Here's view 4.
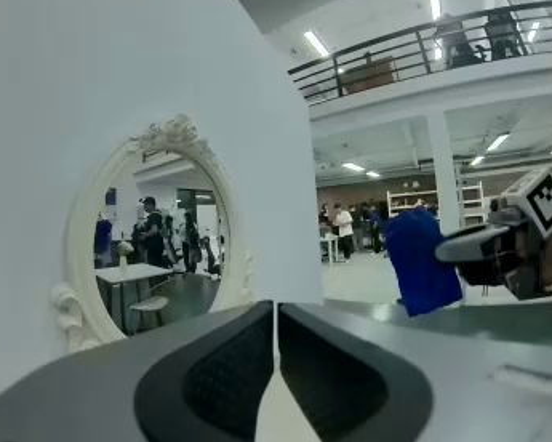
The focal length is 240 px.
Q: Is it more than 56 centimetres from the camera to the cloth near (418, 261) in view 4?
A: no
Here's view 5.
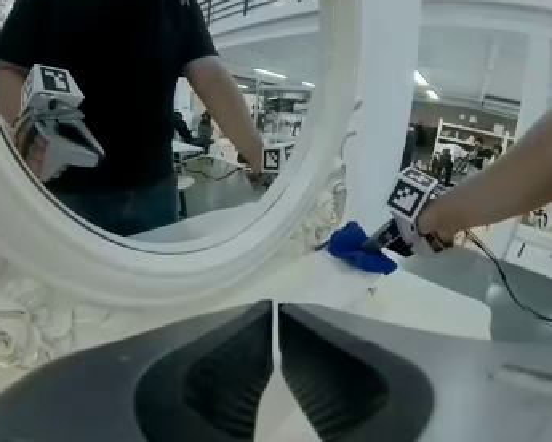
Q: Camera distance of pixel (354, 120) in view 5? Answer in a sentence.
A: The depth is 44 centimetres.
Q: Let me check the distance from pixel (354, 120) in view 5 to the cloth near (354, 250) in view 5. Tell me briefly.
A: Close to 28 centimetres.
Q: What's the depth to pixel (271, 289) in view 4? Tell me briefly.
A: Maybe 104 centimetres.
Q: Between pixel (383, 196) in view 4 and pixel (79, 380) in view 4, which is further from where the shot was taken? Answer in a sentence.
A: It's pixel (383, 196) in view 4.
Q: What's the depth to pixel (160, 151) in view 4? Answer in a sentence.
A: I'd estimate 63 centimetres.
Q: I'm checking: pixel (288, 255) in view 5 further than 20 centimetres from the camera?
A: yes
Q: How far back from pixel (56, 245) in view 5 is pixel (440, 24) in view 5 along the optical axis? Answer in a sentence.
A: Pixel (440, 24) in view 5 sits 170 centimetres further back.
